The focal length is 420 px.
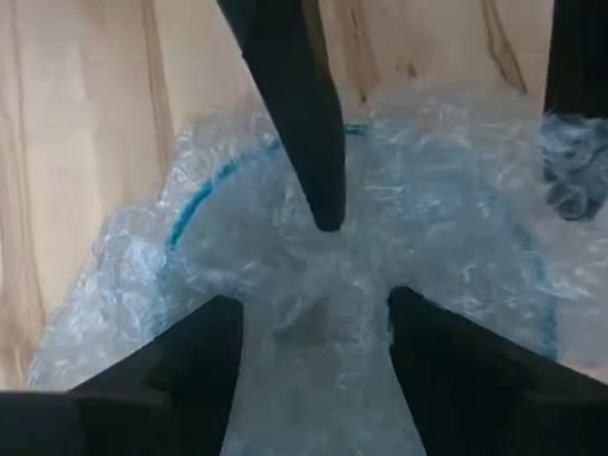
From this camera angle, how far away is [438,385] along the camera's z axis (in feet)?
0.262

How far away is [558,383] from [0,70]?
24.6cm

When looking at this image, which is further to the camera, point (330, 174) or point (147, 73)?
point (147, 73)

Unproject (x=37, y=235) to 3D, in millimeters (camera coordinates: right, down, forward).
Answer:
(-128, 4, 188)

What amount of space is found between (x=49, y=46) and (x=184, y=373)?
19.9 centimetres

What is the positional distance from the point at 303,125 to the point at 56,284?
171 mm

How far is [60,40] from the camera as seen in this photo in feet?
0.619

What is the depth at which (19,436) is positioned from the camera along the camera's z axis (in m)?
0.033

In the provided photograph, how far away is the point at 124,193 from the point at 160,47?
6.9cm

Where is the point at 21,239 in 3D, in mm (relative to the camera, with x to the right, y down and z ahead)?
(-137, 6, 188)

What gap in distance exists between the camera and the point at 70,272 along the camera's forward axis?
187 mm

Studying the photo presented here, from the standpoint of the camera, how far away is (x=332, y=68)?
0.601ft

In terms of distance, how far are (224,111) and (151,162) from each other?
0.134ft

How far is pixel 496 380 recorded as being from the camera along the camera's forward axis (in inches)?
2.50

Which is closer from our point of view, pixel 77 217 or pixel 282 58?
pixel 282 58

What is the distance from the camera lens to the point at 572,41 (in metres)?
0.067

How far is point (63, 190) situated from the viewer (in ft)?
0.617

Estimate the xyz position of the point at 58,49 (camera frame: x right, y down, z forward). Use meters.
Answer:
(-0.118, -0.086, 0.189)

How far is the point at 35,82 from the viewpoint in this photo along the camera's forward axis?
0.189 metres

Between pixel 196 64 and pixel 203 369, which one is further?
pixel 196 64
